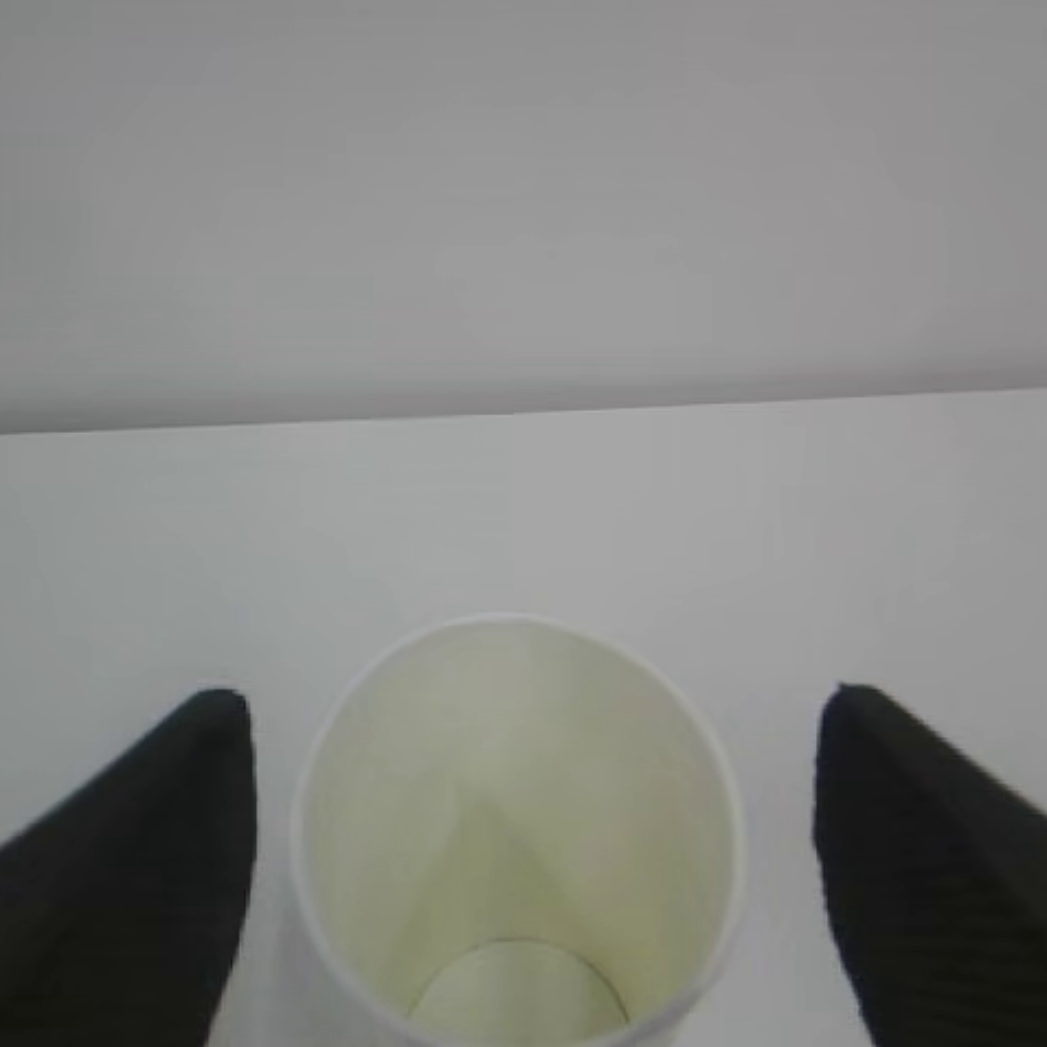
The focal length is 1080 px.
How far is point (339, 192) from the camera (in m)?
0.418
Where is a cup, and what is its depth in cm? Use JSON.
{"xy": [514, 839], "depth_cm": 26.7}
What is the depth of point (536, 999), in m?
0.288
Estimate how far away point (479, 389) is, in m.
0.497
